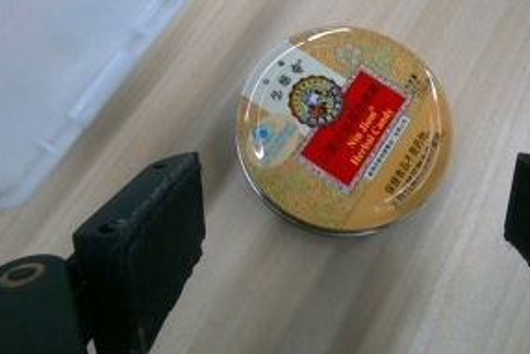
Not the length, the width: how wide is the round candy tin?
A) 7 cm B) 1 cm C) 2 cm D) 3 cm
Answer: A
